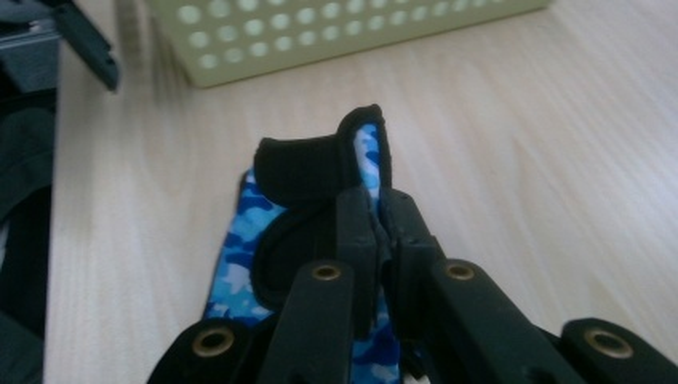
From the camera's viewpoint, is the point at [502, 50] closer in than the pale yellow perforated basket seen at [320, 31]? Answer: No
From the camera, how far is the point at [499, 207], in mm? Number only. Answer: 188
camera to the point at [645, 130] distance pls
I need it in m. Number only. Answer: 0.211
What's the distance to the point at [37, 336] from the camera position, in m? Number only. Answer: 0.233
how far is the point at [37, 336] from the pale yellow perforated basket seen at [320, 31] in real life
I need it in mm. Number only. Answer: 274
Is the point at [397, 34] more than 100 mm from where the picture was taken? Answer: Yes
